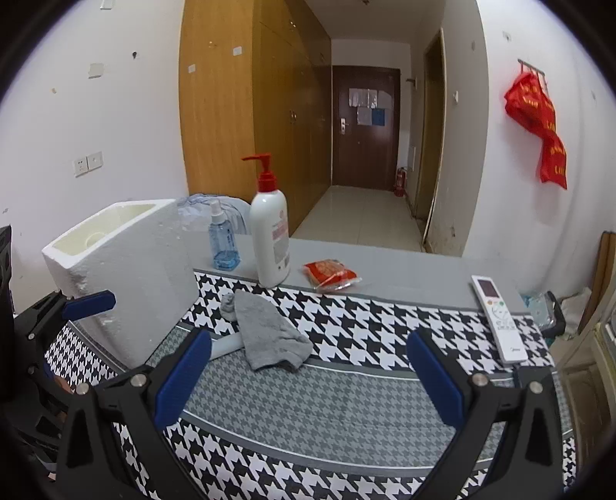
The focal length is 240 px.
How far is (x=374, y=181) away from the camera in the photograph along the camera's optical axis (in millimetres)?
3543

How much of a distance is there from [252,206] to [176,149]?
1474mm

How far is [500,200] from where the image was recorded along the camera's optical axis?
914mm

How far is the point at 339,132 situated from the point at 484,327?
3.68 meters

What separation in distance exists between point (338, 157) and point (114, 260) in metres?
3.77

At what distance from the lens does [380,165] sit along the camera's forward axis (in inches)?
133.12

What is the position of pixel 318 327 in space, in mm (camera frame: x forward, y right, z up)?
(300, 13, -85)

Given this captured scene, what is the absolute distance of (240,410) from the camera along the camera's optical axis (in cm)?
19.9

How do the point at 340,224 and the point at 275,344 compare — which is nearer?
the point at 275,344

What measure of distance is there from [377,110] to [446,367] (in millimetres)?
3817

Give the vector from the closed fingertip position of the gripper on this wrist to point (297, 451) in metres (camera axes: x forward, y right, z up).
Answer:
(0.034, -0.011, -0.136)

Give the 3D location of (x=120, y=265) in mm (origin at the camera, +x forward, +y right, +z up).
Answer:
(193, -201, -4)

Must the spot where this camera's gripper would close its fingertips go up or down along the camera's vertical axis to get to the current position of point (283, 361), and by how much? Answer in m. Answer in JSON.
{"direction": "down", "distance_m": 0.071}

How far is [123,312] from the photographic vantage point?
0.20 metres

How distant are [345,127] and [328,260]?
11.589 feet

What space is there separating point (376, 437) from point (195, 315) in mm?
287

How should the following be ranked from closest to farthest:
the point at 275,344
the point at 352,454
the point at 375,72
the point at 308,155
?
1. the point at 352,454
2. the point at 275,344
3. the point at 308,155
4. the point at 375,72

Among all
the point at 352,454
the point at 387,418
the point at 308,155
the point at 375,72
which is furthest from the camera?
the point at 375,72

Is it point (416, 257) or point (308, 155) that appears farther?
point (308, 155)

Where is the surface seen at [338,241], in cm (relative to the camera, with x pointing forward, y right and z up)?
(210.8, 27.6, 18.5)

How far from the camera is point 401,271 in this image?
401mm

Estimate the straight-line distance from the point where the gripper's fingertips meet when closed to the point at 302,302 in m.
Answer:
0.21

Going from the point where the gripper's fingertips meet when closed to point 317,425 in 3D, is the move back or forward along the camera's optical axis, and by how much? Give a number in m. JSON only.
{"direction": "forward", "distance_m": 0.058}

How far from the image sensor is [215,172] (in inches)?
55.70

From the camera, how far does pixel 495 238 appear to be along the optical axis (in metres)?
1.02

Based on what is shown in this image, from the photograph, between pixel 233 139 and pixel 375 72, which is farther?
pixel 375 72

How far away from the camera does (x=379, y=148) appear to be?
324.2cm
